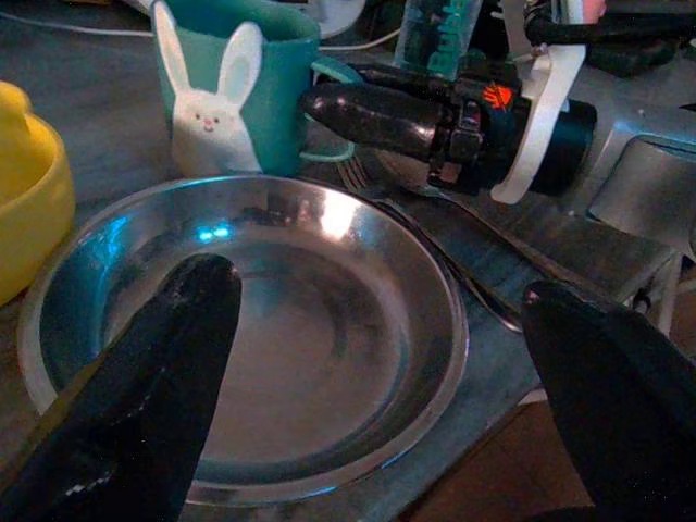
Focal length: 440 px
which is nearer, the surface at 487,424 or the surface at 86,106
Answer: surface at 487,424
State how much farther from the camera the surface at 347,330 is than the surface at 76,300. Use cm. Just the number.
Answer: 3.4
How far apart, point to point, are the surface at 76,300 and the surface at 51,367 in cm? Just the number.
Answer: 3.6
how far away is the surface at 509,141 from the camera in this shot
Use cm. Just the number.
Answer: 19.6
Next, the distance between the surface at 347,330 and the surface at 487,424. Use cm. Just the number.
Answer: 7.1
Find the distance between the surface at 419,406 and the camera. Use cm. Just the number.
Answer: 15.6
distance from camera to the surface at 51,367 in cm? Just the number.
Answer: 13.9
